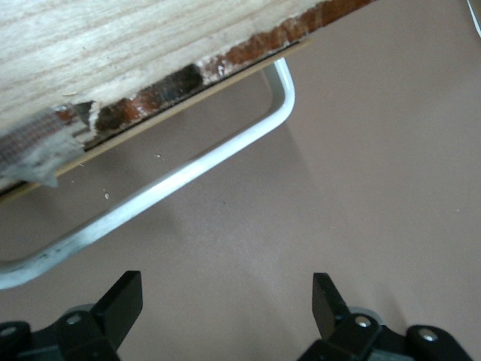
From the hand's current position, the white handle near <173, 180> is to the left.
